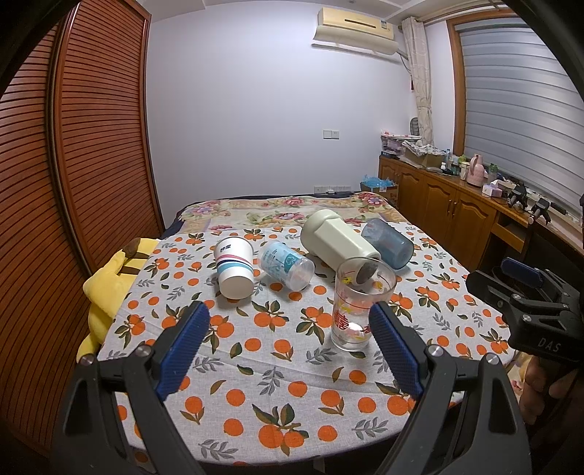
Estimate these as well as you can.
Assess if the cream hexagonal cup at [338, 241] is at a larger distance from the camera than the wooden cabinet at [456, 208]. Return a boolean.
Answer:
False
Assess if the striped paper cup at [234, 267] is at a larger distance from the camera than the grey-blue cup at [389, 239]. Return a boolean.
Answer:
False
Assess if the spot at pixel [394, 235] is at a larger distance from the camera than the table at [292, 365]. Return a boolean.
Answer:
True
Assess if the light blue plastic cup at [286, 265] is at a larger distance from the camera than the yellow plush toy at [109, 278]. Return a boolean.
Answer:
False
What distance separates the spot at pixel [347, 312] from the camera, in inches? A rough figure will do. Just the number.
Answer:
9
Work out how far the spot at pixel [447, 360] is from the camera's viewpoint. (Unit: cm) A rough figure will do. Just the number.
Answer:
6
